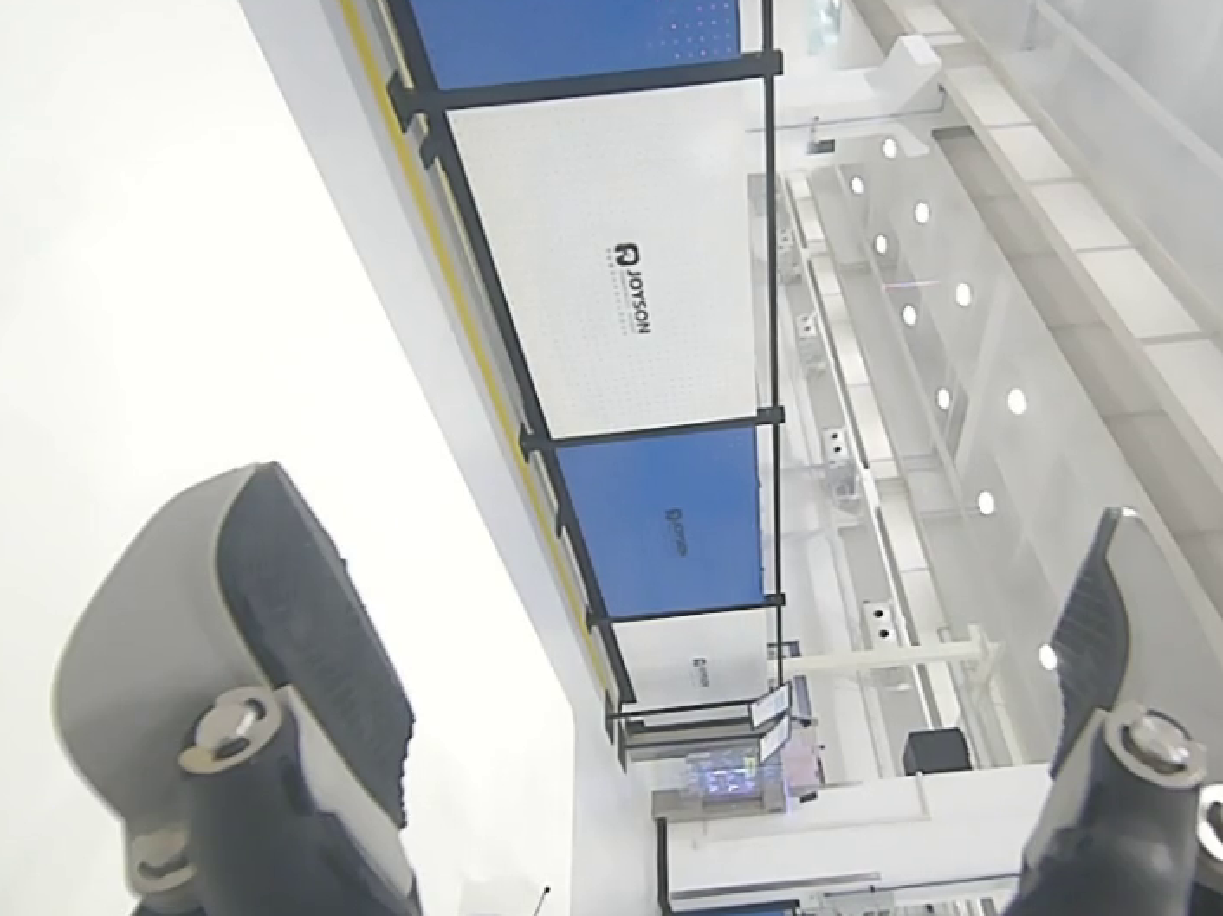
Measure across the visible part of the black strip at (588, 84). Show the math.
Actual size ≈ 107.2 cm
Edge pixels: (411, 105), (782, 62)
Size in pixels = √((782 − 411)² + (105 − 62)²) = 373 px
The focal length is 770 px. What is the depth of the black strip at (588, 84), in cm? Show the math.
Depth = focal length × actual size ÷ size in pixels = 770 × 107.2 ÷ 373 = 221.3 cm
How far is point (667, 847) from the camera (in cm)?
418.6
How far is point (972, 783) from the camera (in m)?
4.092
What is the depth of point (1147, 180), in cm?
471.4
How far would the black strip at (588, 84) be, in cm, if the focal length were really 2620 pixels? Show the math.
Depth = focal length × actual size ÷ size in pixels = 2620 × 107.2 ÷ 373 = 753.0 cm
